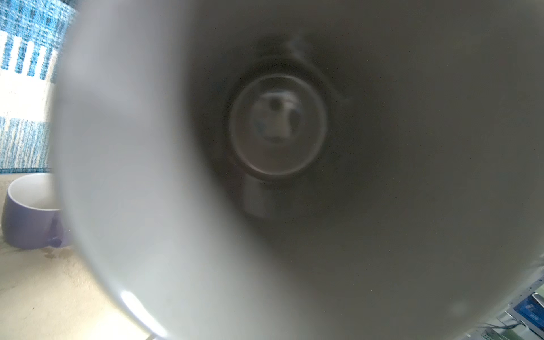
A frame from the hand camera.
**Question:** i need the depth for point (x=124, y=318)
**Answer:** 31 cm

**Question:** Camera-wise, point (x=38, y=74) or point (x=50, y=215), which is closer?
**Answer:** point (x=50, y=215)

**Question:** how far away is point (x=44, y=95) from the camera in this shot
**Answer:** 39 cm

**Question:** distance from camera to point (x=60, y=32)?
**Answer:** 35 cm

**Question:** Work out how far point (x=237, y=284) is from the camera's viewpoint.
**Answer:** 4 cm

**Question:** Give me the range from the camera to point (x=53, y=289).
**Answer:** 29 cm

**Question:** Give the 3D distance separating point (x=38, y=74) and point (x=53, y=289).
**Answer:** 37 cm

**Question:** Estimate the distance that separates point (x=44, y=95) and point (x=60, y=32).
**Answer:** 12 cm

